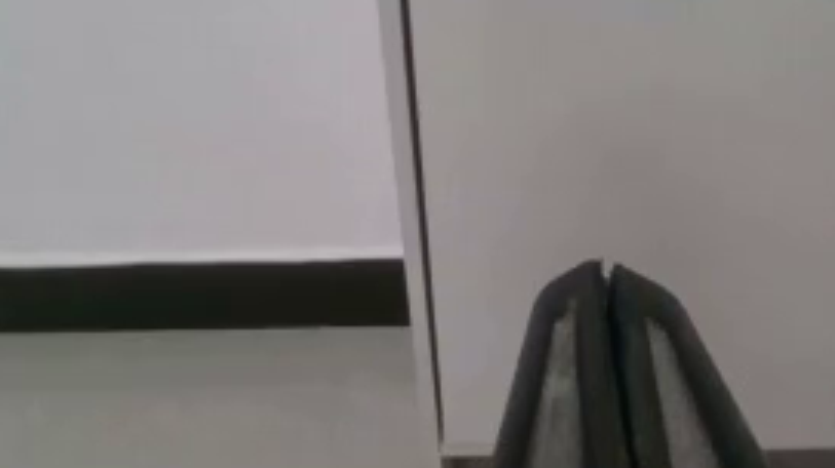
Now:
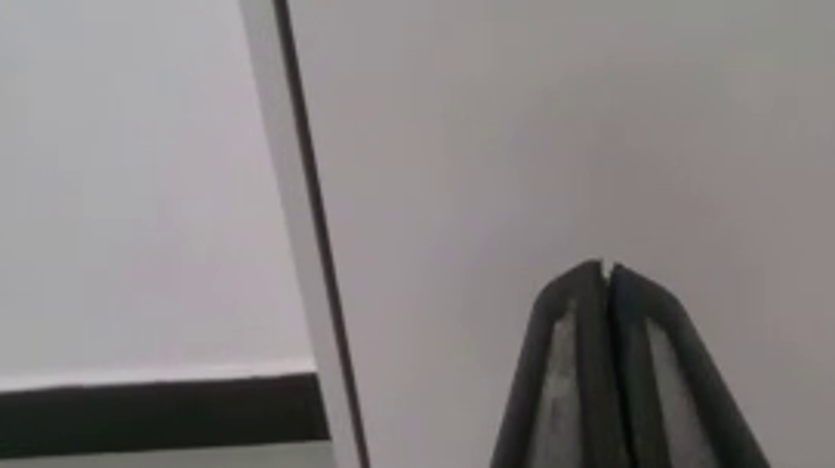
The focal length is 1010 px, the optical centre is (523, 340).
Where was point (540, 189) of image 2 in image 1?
[585, 7]
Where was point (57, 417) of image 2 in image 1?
[143, 291]
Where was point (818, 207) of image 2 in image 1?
[795, 35]
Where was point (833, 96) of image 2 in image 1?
out of view
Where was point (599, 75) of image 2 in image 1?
out of view
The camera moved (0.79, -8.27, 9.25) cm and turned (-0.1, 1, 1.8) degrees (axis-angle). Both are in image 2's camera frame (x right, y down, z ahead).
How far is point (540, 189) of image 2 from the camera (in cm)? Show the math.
Same point in image 1: (585, 7)
Lens distortion: small
Corrected for the turn = (585, 7) rotated by (0.1, -1, -1.8) degrees = (557, 4)
Shift in y = 4 - 189 = -185 px
Pixels from centre = 4 - 340 = -336 px
Depth = (focal length · move down - pixels from centre · move ahead) / shift = (1010 · (-8.27) - (-336) · 9.25) / (-185) = (-8352.7 - (-3108)) / (-185) = -5244.7 / (-185) = 28.3 cm
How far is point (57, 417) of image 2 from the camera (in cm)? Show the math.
Same point in image 1: (143, 291)
Lens distortion: small
Corrected for the turn = (143, 291) rotated by (0.1, -1, -1.8) degrees = (121, 301)
Shift in y = 301 - 417 = -116 px
Pixels from centre = 301 - 340 = -39 px
Depth = (focal length · move down - pixels from centre · move ahead) / shift = (1010 · (-8.27) - (-39) · 9.25) / (-116) = (-8352.7 - (-360.75)) / (-116) = -7991.95 / (-116) = 68.9 cm
